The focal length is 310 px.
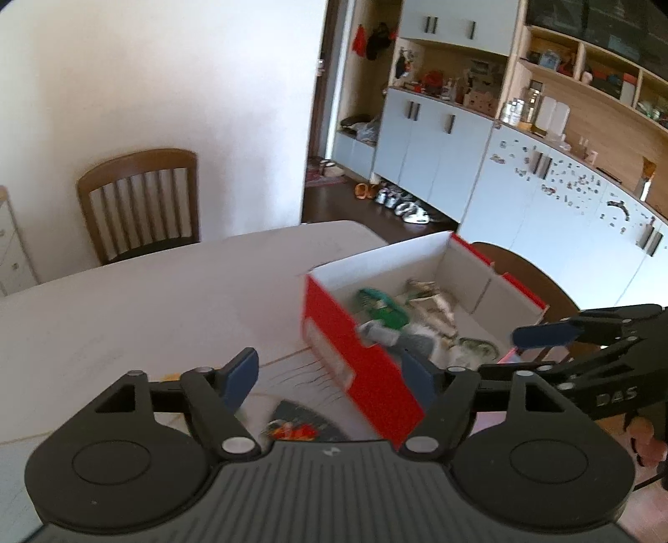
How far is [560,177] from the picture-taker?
1.394 m

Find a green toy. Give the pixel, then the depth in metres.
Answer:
(382,308), 0.399 metres

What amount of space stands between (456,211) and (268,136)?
1.507 metres

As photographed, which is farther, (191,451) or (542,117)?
(542,117)

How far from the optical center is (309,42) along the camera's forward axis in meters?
1.003

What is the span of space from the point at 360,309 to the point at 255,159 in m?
0.999

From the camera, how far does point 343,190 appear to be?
2806 millimetres

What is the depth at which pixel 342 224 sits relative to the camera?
2.252ft

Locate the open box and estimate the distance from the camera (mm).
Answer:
(364, 368), 313 mm

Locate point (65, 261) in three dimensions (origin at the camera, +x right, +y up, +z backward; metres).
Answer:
(-1.075, 0.063, -0.920)

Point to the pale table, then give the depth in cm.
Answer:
[167, 293], 44.8 cm

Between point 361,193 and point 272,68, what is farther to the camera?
point 361,193

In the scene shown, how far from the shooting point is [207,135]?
3.408ft

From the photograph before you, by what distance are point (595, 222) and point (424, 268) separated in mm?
1577

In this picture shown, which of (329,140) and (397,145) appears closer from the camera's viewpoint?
(397,145)

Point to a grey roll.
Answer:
(411, 344)

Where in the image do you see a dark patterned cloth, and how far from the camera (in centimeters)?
[299,419], 32.9 centimeters

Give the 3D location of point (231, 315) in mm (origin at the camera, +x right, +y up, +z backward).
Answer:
(-147, -56, -439)

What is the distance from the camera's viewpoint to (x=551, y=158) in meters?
1.408

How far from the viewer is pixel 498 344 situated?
456mm

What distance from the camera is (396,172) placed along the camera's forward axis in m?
2.503

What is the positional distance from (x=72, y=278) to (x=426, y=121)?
7.741ft
